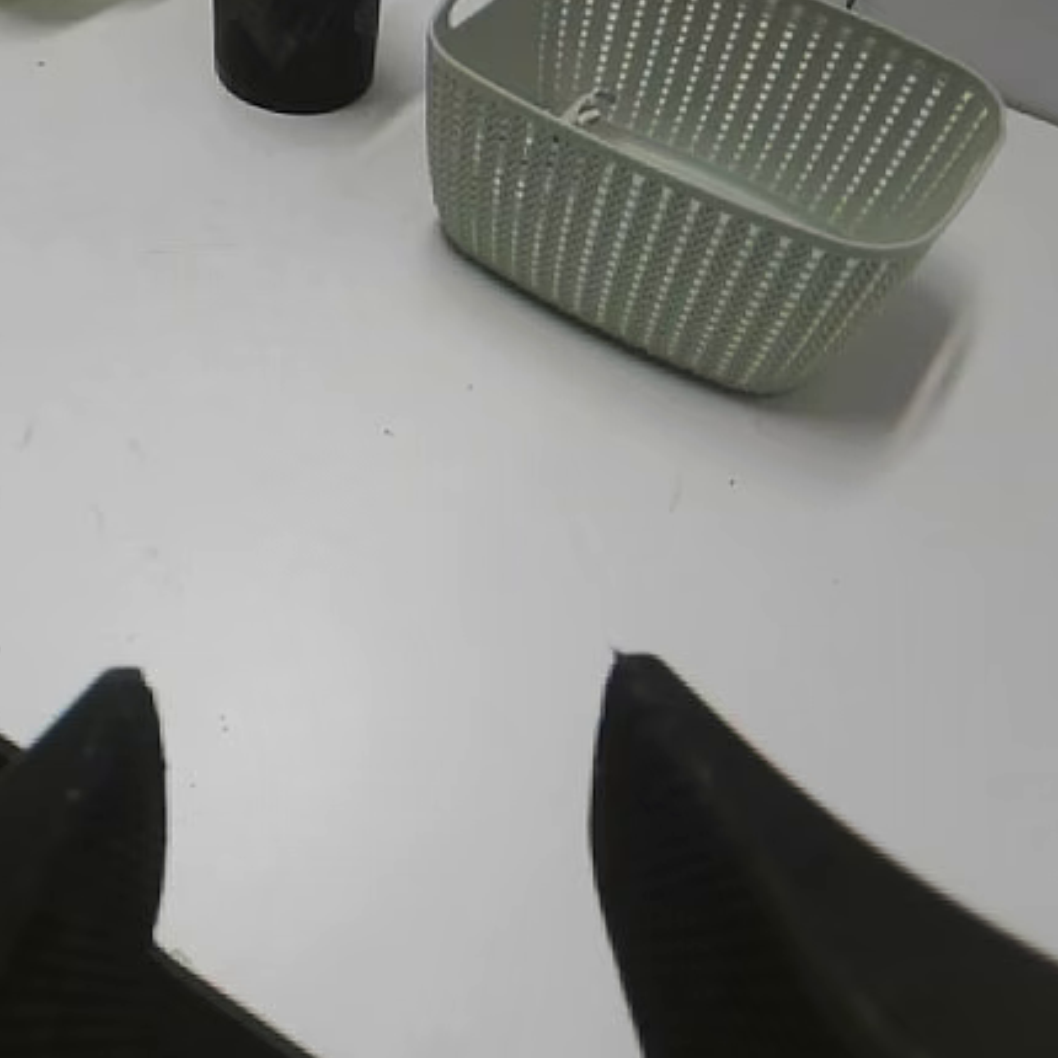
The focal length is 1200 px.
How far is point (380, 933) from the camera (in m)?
0.328
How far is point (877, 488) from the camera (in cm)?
44.7
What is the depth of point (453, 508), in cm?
42.1
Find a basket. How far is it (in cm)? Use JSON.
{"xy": [697, 156], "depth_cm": 55.4}
